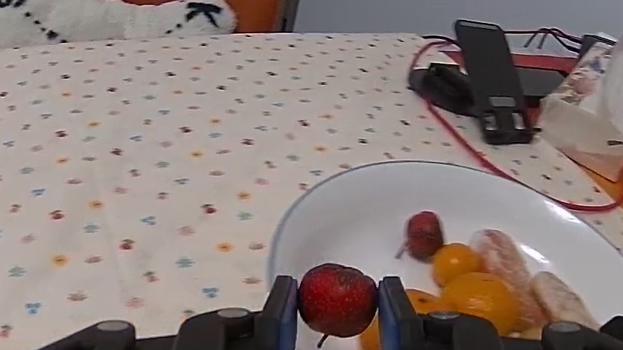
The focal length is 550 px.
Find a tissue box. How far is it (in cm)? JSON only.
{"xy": [595, 117], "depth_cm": 43.2}
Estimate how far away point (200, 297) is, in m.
0.256
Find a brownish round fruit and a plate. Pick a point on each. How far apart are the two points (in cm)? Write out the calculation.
Brownish round fruit: at (455, 260), depth ≈ 27.6 cm
Plate: at (352, 217), depth ≈ 29.3 cm
Gap across the image ≈ 5.7 cm
Depth gap = 29.3 - 27.6 = 1.7 cm
Straight-line distance = sqrt(gap across the image^2 + depth gap^2) = sqrt(5.7^2 + 1.7^2) = 5.9 cm
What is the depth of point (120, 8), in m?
0.684
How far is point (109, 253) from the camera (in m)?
0.263
